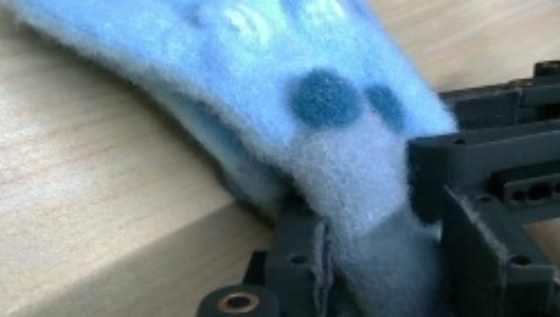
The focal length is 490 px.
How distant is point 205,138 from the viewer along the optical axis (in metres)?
0.102

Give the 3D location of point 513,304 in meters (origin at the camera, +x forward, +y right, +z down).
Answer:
(0.065, 0.033, 0.021)

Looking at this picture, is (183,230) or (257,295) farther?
(183,230)

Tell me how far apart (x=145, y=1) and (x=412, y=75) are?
0.203 feet

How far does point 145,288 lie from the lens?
0.088m

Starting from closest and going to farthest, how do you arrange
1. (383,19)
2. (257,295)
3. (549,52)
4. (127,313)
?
1. (257,295)
2. (127,313)
3. (383,19)
4. (549,52)

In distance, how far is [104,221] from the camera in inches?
3.50

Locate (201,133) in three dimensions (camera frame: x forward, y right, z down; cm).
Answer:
(10.2, -1.5, -0.5)

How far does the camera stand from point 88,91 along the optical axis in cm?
9.8

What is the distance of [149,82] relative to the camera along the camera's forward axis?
0.098 metres

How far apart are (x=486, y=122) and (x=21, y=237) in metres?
0.116

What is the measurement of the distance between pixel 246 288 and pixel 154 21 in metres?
0.054

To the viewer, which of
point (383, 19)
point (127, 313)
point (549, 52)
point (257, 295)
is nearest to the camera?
point (257, 295)

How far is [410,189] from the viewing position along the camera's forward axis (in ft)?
0.309

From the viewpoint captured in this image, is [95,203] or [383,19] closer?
[95,203]

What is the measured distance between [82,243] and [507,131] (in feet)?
0.295

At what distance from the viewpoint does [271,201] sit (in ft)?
0.337

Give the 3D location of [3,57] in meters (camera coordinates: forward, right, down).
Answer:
(0.091, -0.046, -0.017)

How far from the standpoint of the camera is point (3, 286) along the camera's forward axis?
0.076 meters

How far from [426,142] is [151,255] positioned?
57 mm

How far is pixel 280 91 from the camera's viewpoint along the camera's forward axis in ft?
0.325

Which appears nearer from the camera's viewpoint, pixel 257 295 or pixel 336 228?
pixel 257 295

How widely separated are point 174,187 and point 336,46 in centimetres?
4.8
